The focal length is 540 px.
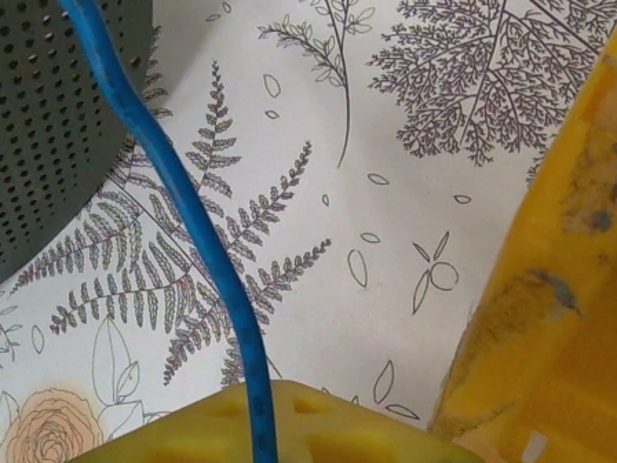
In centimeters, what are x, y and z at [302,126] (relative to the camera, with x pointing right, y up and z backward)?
(-0.2, 3.0, -15.3)

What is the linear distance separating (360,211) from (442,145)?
0.088 ft

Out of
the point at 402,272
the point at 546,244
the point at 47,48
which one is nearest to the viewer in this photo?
the point at 546,244

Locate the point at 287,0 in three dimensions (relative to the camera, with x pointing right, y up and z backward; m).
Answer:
(-0.007, 0.071, -0.161)

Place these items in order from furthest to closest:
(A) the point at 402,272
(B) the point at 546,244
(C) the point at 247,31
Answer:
(C) the point at 247,31 → (A) the point at 402,272 → (B) the point at 546,244

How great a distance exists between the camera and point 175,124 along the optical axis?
0.546 feet

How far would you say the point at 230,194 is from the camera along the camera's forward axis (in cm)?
15.6

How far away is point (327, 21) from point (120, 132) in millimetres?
70

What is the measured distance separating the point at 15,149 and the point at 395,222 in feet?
0.33

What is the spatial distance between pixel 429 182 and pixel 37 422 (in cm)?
13.7

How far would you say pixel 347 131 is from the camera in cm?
14.8

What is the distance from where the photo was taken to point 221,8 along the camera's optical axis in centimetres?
16.9

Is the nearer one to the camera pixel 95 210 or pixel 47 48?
pixel 47 48

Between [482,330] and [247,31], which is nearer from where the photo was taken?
[482,330]

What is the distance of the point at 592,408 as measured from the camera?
0.388ft

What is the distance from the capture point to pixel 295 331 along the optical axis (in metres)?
0.14

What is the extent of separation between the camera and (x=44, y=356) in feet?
0.55

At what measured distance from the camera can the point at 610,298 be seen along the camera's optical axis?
0.12 meters

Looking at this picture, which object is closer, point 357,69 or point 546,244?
point 546,244

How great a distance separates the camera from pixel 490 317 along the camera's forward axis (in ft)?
0.21

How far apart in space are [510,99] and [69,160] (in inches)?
4.76

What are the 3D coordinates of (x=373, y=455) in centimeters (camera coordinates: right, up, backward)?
(0.8, -2.9, -7.3)

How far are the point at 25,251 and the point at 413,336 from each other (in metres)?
0.12
